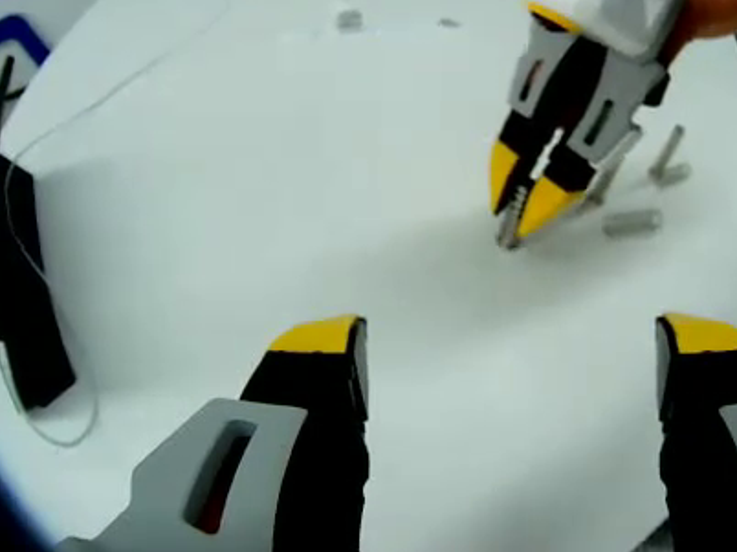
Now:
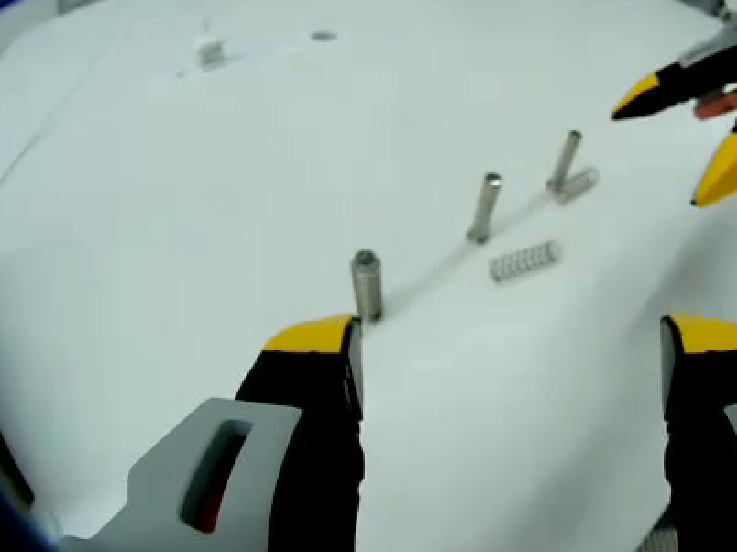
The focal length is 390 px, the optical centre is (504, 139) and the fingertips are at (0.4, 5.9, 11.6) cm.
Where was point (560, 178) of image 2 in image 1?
[660, 167]
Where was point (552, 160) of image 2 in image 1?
[656, 150]
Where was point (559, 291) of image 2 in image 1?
[648, 271]
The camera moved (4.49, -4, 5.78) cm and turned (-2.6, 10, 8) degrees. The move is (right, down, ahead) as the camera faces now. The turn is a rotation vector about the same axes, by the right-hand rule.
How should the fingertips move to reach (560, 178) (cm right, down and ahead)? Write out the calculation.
In image 1: (660, 167)
Lens distortion: small
Corrected for the turn = (660, 167) rotated by (2.6, -10, -8) degrees = (587, 132)
Shift in y = 132 − 178 = -46 px
Pixels from centre = 132 − 139 = -7 px
Depth = (focal length × move down − pixels from centre × move ahead) / shift = (390 × (-4) − (-7) × 5.78) / (-46) = (-1560 − (-40.46)) / (-46) = -1519.54 / (-46) = 33.0 cm
Right of the camera = (x − centre x) × depth / focal length = (560 − 504) × 33.0 / 390 = 4.7 cm
Down from the camera = (y − centre y) × depth / focal length = (178 − 139) × 33.0 / 390 = 3.3 cm
Offset = (right, down, depth) − fingertips = (4.7, 3.3, 33.0) − (0.4, 5.9, 11.6) = (4.3, -2.6, 21.4) cm
Would closing now pinch that exact spot? no
